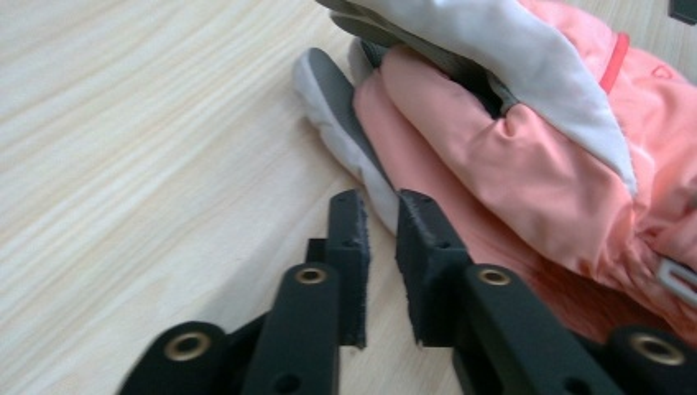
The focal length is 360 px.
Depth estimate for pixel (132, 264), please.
5.6 in.
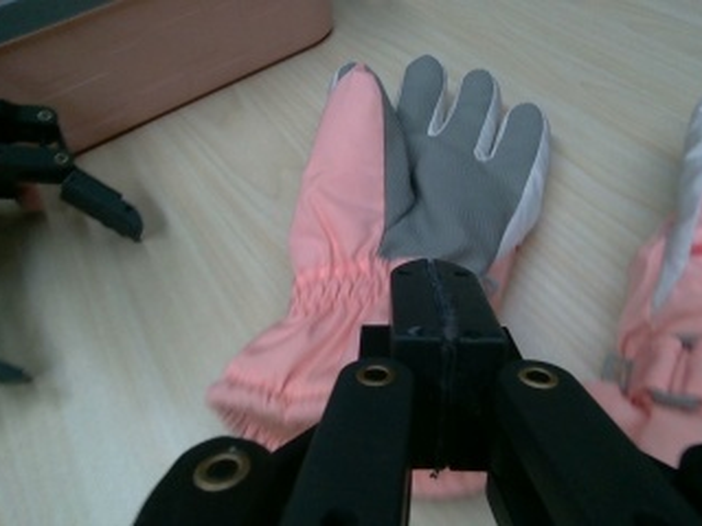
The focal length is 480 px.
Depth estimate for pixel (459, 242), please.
7.2 in.
